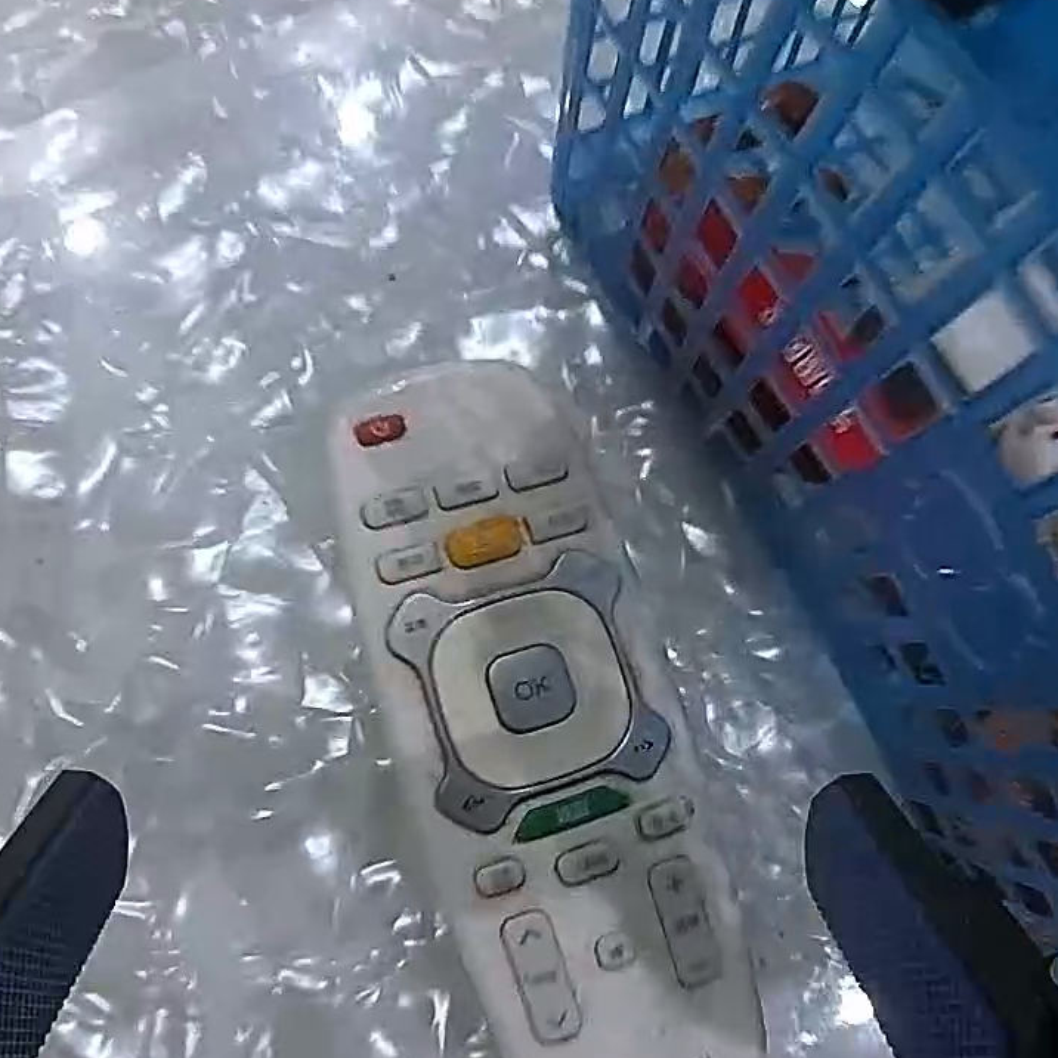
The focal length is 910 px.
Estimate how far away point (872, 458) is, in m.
0.132
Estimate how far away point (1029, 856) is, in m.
0.136
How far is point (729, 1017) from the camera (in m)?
0.147
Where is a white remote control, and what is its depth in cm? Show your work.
Position in the image: (537, 729)
Edge pixels: (404, 801), (679, 709)
Apparent size = √((679 − 404)² + (801 − 709)²) = 290 px
Real size ≈ 5.0 cm
Distance from the camera = focal length × real size ÷ apparent size = 910 × 5.0 ÷ 290 = 15.7 cm
